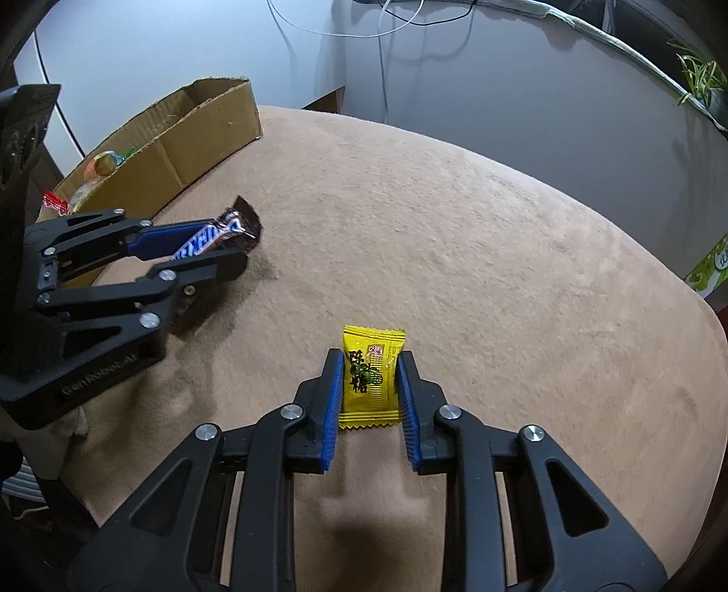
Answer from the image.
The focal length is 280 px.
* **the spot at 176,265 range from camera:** 10 cm
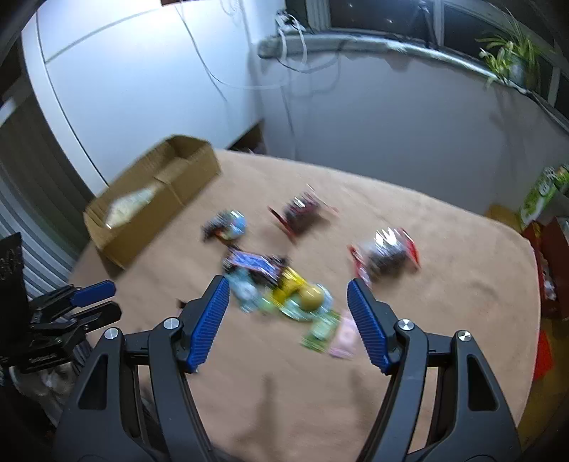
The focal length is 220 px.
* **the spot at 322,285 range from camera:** 23 cm
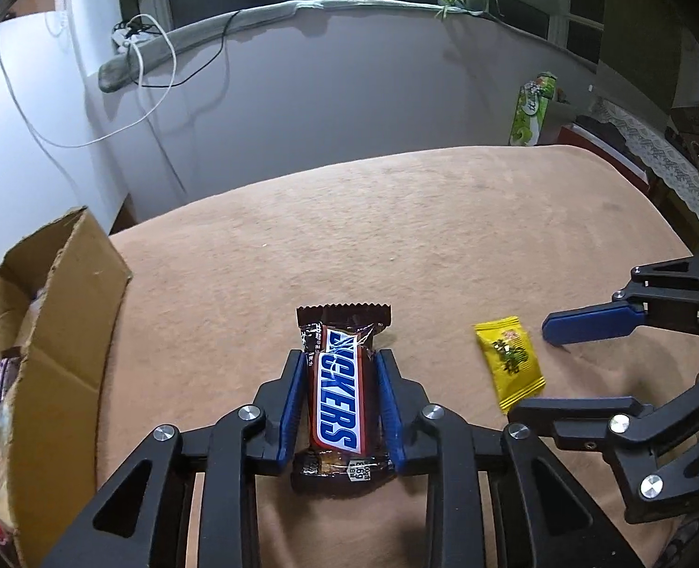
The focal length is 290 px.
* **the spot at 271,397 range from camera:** 9 cm
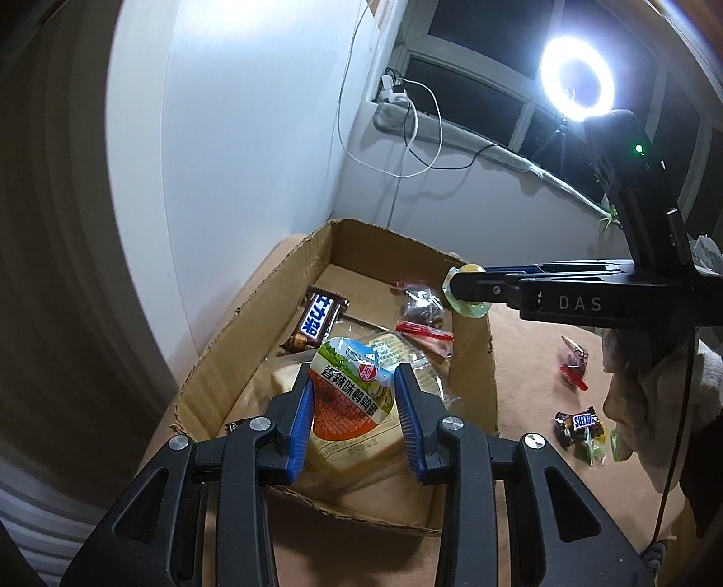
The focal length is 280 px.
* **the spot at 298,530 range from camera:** 12 cm
